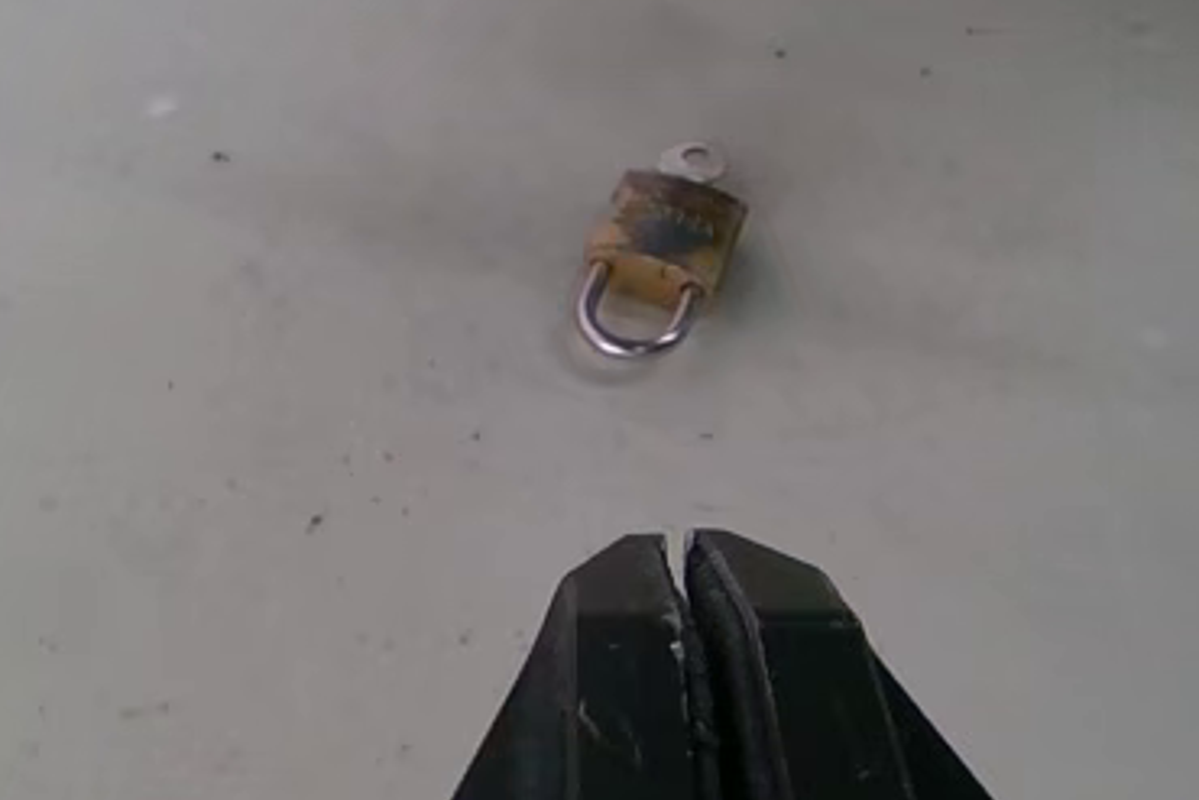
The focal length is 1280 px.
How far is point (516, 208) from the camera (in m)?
0.246
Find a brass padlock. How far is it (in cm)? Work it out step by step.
Position in the image: (662, 247)
Edges: (605, 222), (718, 285)
Span in the image = √((718 − 605)² + (285 − 222)²) = 129 px
Actual span ≈ 2.3 cm
Depth = focal length × actual span ÷ span in the image = 1280 × 2.3 ÷ 129 = 22.8 cm
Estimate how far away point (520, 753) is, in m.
0.071
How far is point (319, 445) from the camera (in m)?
0.211
